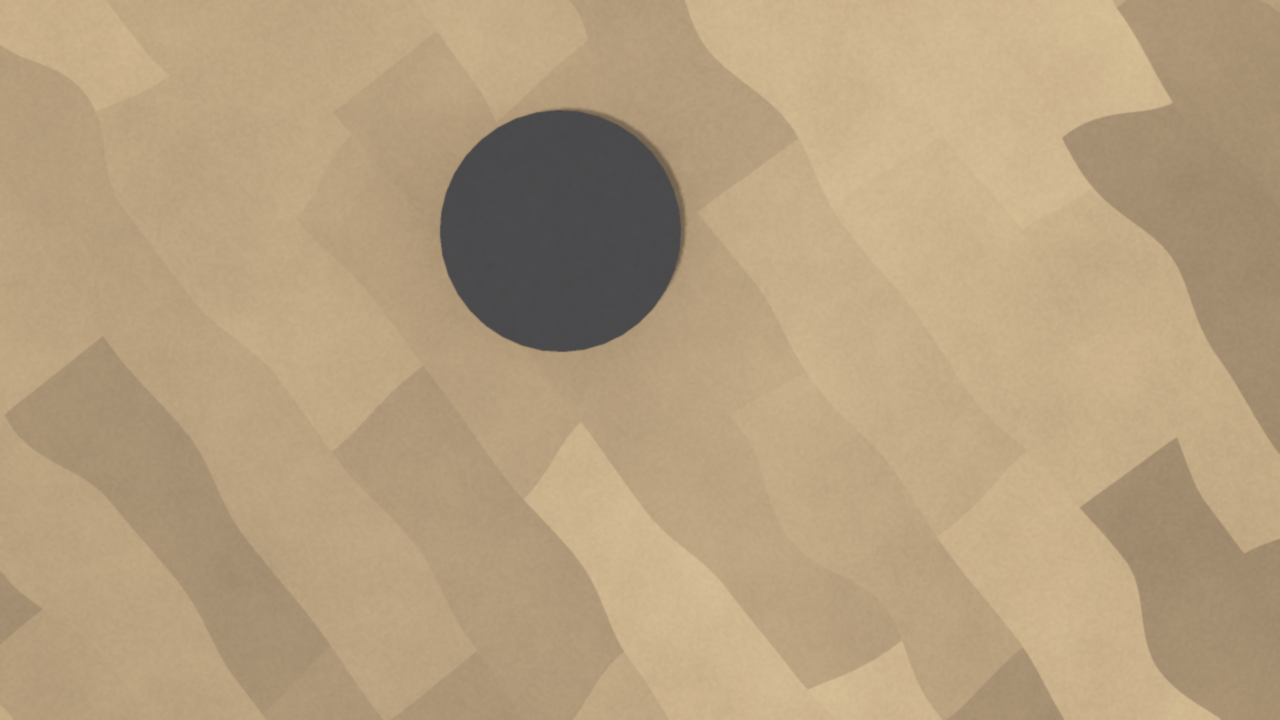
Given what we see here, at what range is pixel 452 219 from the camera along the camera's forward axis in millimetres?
288

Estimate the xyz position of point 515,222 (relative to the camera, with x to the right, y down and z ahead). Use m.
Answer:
(-0.020, -0.022, 0.288)

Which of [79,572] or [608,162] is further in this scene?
[79,572]

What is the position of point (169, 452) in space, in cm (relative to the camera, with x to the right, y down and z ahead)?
(-8.1, 1.6, 30.9)

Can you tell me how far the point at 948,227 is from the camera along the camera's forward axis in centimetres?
30.6

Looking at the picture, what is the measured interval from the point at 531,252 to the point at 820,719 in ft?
0.316

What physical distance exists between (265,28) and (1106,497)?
0.164 metres

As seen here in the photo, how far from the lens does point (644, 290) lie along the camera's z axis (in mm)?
289

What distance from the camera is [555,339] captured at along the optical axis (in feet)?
0.950

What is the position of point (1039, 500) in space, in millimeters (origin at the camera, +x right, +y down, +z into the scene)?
(69, 24, 309)

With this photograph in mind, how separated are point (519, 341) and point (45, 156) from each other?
0.292 feet

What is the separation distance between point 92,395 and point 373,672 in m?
0.068

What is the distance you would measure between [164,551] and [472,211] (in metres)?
0.082

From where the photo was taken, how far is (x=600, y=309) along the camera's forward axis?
28.9 centimetres

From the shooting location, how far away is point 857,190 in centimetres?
30.6

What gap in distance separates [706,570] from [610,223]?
0.211 ft

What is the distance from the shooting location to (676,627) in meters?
0.311

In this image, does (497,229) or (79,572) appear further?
(79,572)

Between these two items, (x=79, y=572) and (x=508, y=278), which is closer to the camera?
(x=508, y=278)

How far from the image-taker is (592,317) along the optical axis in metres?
0.289

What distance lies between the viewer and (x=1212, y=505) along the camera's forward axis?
12.17 inches
